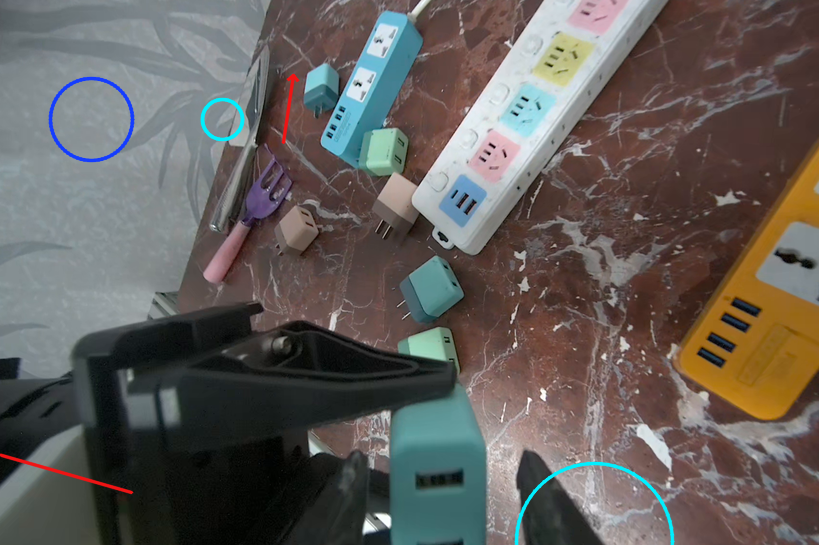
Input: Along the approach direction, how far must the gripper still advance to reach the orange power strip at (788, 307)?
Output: ~3.3 inches
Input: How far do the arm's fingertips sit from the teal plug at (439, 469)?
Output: ~0.5 inches
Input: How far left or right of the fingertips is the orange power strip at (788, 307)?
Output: 7.3 inches right
